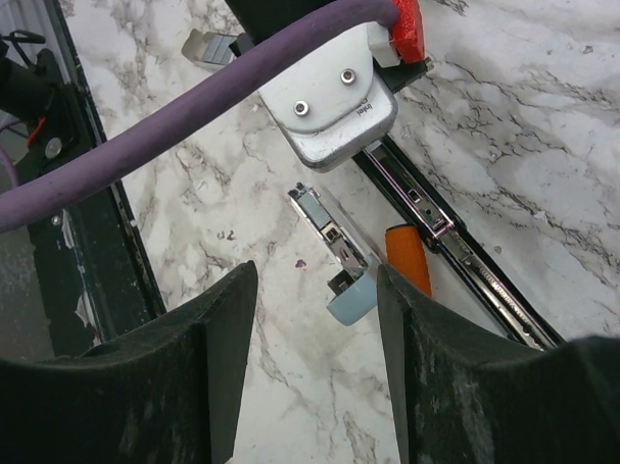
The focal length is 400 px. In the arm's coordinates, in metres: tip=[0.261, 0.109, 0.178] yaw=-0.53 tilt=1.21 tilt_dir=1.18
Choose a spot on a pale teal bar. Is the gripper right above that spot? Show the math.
Pale teal bar: pixel (352, 303)
Where the gripper would land: (359, 293)
Error right in the image: about -0.004 m
Error up in the image: about -0.005 m
Image right, in the arm's axes = (cos(yaw), sin(yaw)) = (cos(-0.53), sin(-0.53)) = (0.863, -0.506)
Image up, in the arm's axes = (-sin(yaw), cos(yaw)) = (0.506, 0.863)
Move = error right * image right + error up * image up = -0.004 * (0.863, -0.506) + (-0.005) * (0.506, 0.863) = (-0.006, -0.002) m
Target = tip + move = (0.261, 0.109) + (-0.006, -0.002) = (0.255, 0.107) m
Distance to move = sqrt((-0.006)^2 + (-0.002)^2) = 0.006 m
Lined up (within 0.02 m)? 0.006 < 0.02, so yes
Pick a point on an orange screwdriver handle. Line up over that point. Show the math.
Orange screwdriver handle: pixel (409, 261)
Where the gripper would land: (359, 293)
Error right in the image: about 0.011 m
Error up in the image: about 0.032 m
Image right, in the arm's axes = (cos(yaw), sin(yaw)) = (cos(-0.53), sin(-0.53)) = (0.863, -0.506)
Image up, in the arm's axes = (-sin(yaw), cos(yaw)) = (0.506, 0.863)
Move = error right * image right + error up * image up = 0.011 * (0.863, -0.506) + 0.032 * (0.506, 0.863) = (0.026, 0.022) m
Target = tip + move = (0.261, 0.109) + (0.026, 0.022) = (0.287, 0.131) m
Distance to move = sqrt(0.026^2 + 0.022^2) = 0.034 m
Lined up before the move (within 0.02 m)? 0.034 >= 0.02, so no
